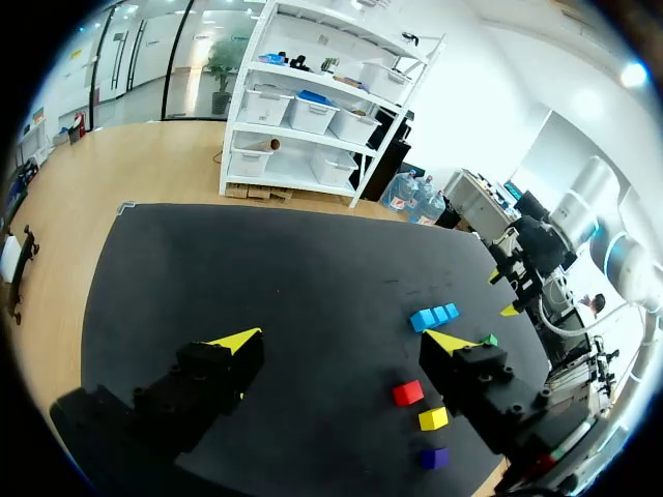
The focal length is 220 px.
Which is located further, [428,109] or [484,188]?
[484,188]

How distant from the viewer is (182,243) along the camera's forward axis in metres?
0.282

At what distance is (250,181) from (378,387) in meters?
1.489

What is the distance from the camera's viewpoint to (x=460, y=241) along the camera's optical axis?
0.712m

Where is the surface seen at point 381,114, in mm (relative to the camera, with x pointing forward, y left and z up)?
(1630, -358, 1229)

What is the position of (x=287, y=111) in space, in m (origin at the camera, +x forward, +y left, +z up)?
(1.232, 0.368, 0.970)

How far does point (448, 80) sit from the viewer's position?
156.7cm

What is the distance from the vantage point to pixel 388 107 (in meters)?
1.238

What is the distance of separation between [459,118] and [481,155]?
2.286ft

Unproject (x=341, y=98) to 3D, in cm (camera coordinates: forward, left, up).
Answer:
(148.3, 0.0, 128.0)

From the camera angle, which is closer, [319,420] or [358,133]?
[319,420]

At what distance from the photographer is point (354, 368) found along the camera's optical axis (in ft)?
0.897

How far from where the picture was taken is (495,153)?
2276 millimetres

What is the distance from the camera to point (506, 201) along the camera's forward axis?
2.050m

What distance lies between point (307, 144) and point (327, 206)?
24.20 inches

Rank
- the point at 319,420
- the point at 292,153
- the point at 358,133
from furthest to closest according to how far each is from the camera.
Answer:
the point at 292,153 > the point at 358,133 > the point at 319,420

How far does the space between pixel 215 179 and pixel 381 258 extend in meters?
1.614

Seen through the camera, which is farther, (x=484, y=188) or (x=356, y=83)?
(x=484, y=188)

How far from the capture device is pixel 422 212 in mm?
2037

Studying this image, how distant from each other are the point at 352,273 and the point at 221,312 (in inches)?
9.17

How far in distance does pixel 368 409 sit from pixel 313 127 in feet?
4.826

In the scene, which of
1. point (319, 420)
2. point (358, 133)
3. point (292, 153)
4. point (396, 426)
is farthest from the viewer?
point (292, 153)

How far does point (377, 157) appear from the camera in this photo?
1609 mm
